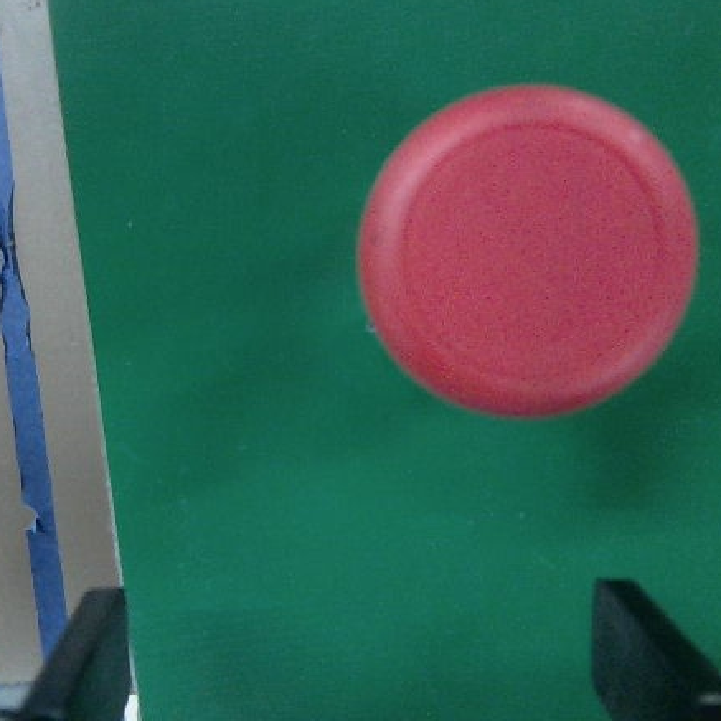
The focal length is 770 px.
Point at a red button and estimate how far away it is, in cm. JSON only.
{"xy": [528, 251], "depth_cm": 13.1}
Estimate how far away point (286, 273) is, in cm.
16.0
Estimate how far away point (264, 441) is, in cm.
16.4
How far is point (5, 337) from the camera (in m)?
0.241
